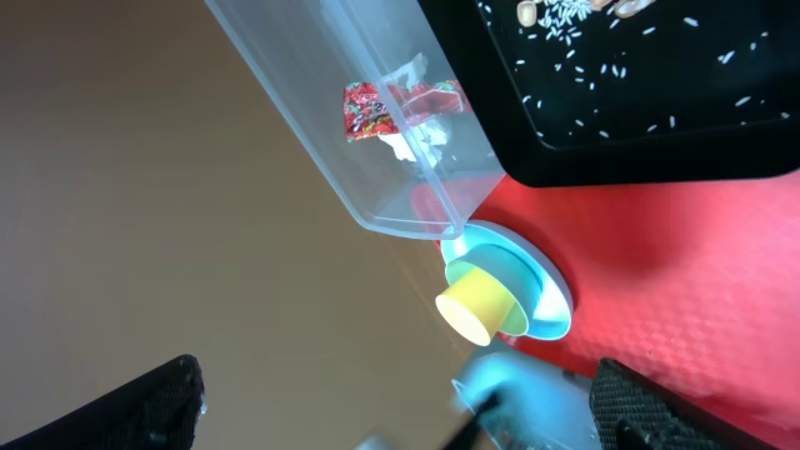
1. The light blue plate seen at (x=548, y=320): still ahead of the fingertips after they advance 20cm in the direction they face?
yes
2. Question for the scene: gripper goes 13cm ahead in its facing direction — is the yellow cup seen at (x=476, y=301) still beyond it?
yes
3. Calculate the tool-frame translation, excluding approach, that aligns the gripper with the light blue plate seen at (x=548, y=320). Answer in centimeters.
The alignment correction needed for the light blue plate seen at (x=548, y=320) in the tool frame is 17.6cm to the right and 22.9cm down.
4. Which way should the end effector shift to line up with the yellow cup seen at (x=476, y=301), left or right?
Should be right.
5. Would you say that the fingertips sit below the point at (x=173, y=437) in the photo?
No.
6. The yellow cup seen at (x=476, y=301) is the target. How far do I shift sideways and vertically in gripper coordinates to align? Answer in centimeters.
The sideways and vertical offset from the gripper's axis to the yellow cup seen at (x=476, y=301) is 8.4cm to the right and 18.5cm down.
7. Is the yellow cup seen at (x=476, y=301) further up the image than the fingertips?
Yes.
